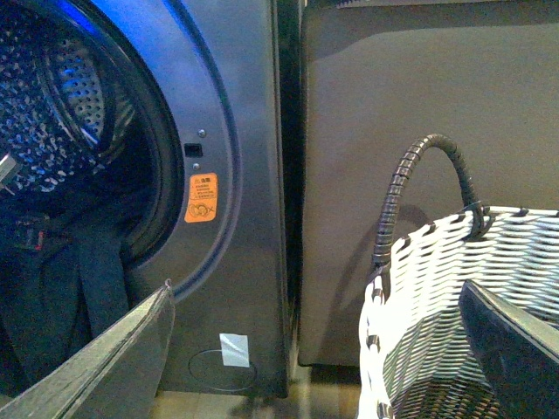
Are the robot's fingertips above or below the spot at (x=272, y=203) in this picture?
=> below
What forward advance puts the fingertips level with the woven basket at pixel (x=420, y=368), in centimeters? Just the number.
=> 18.9
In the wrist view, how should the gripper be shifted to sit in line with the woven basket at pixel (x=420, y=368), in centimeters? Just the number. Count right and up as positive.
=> 15.9, -29.7
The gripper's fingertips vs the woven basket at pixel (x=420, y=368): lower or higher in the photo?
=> higher
